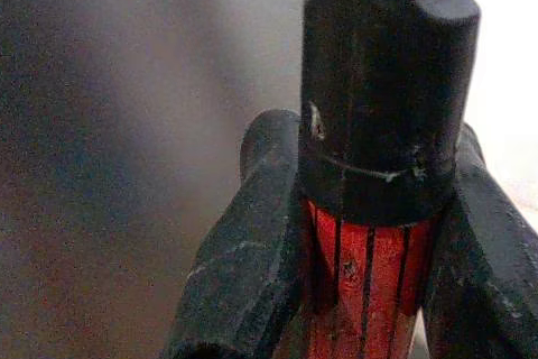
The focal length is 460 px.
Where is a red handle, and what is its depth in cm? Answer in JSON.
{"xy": [371, 269], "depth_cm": 6.9}
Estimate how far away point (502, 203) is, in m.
0.069
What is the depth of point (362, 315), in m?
0.075
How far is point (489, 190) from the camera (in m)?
0.070
